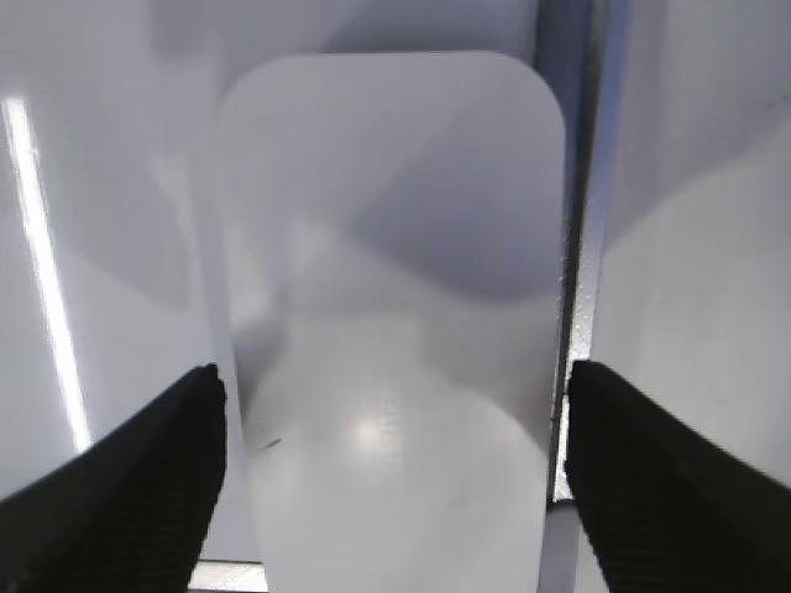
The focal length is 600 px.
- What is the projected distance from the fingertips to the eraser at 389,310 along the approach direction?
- 0.6 cm
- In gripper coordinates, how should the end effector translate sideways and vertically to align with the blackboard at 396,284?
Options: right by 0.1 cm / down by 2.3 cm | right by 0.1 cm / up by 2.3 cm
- right by 0.1 cm / up by 2.3 cm
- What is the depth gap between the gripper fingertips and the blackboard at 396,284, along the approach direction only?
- 0.6 cm
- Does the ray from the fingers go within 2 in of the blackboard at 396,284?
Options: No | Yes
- Yes
